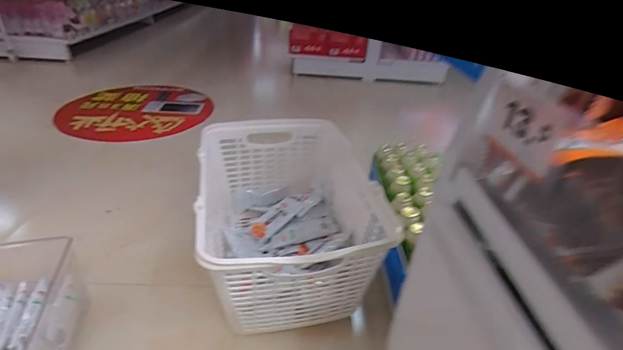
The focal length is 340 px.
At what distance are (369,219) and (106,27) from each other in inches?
91.72

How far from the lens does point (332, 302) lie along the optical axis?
580 millimetres

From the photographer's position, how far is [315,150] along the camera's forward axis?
846 mm

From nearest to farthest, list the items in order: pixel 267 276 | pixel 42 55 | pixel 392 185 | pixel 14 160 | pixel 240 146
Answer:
1. pixel 267 276
2. pixel 392 185
3. pixel 240 146
4. pixel 14 160
5. pixel 42 55

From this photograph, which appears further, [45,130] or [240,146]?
[45,130]

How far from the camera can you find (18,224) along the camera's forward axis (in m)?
1.08

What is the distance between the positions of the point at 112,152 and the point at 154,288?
71.3 centimetres

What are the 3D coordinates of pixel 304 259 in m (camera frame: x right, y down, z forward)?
(-0.010, 0.113, 0.463)

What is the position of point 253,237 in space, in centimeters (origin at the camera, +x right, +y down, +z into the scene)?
(-12.4, 13.5, 74.0)

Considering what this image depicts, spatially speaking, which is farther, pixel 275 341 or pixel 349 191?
pixel 349 191

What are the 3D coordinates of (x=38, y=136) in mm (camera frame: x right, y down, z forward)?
(-944, -133, 1190)

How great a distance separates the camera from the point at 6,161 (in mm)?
1120

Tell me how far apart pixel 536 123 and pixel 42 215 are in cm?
136.2

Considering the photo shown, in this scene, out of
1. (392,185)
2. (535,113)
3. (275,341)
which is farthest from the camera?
(392,185)

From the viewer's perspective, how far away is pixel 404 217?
2.008 feet

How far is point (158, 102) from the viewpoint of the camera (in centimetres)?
147.4

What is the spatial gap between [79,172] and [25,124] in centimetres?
27.3

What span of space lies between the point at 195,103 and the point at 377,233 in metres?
1.13

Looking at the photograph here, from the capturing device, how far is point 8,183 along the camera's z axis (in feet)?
3.65

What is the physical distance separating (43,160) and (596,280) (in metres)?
1.45

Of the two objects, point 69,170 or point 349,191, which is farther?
point 69,170

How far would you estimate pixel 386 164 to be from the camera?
2.439ft

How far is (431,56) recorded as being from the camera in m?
1.64
